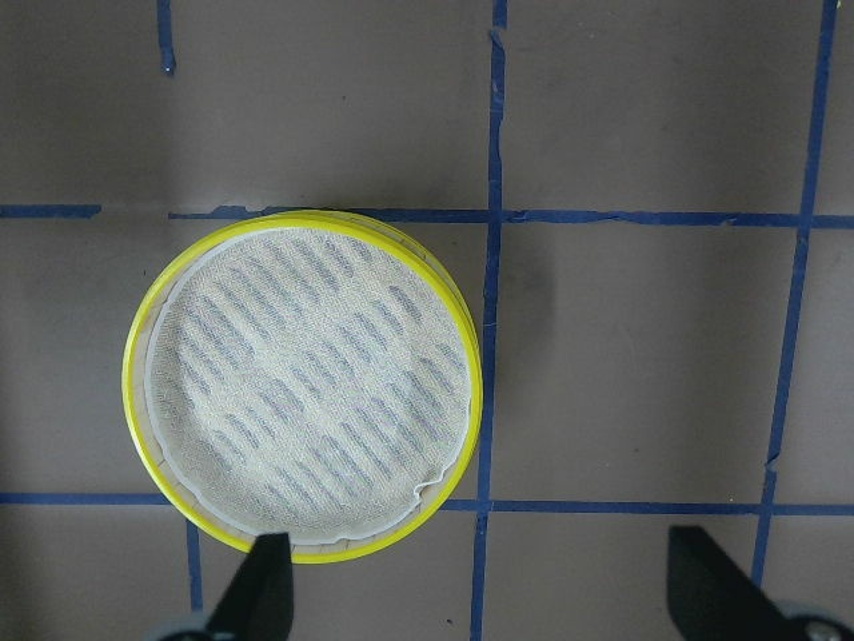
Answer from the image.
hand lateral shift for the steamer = Left 9.3 centimetres
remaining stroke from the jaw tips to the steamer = 24.8 centimetres
